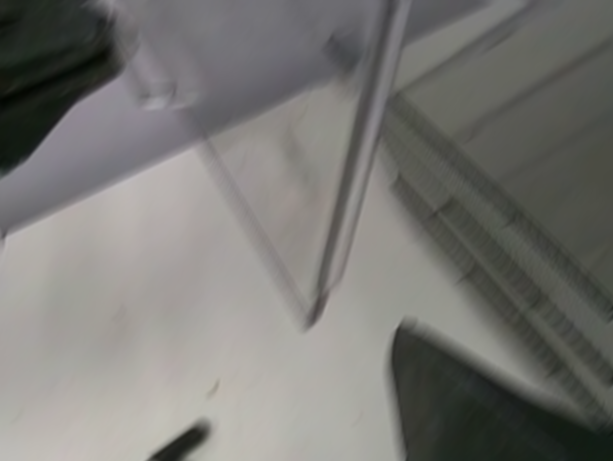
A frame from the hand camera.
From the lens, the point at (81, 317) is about 0.574 m away.
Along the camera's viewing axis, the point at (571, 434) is 0.096 m out.
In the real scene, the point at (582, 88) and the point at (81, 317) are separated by 0.379 m, point to point.
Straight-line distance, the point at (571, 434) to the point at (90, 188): 0.664 m.
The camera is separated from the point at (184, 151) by 0.655 m.
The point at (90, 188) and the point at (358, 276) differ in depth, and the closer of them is the point at (358, 276).
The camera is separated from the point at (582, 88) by 0.447 m.
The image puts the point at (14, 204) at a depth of 0.713 m.
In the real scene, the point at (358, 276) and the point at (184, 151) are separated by 0.236 m, point to point.
